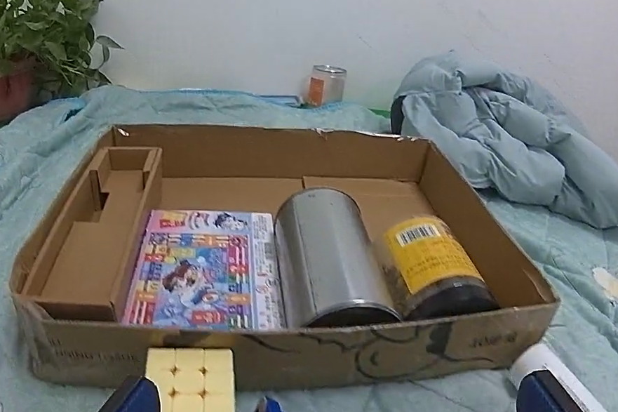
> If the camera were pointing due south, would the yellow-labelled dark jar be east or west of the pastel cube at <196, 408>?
West.
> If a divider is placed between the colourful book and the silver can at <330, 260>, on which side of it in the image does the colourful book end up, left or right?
Left.
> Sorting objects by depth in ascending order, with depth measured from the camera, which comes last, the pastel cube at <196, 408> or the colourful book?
The colourful book.
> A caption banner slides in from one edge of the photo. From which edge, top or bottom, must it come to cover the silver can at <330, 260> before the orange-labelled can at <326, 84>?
Bottom.
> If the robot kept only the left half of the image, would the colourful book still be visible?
Yes.
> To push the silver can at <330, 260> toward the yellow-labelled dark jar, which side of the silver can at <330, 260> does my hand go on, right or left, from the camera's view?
Left.
